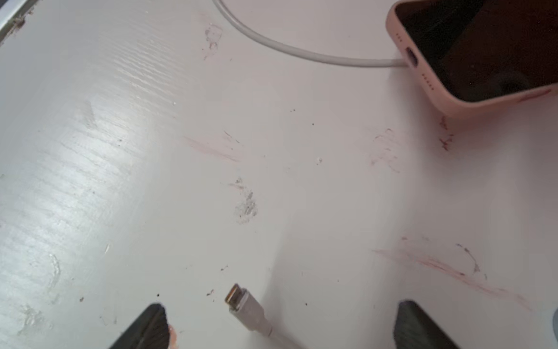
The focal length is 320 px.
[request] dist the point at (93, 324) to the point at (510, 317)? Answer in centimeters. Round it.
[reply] That's roughly 24cm.
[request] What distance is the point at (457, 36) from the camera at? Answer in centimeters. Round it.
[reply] Depth: 17cm.
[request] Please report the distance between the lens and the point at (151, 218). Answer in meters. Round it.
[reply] About 0.18m from the camera.
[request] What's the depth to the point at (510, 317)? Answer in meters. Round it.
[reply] Roughly 0.21m.
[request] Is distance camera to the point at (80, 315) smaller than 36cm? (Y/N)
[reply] Y
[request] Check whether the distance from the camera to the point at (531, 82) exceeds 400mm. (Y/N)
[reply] N
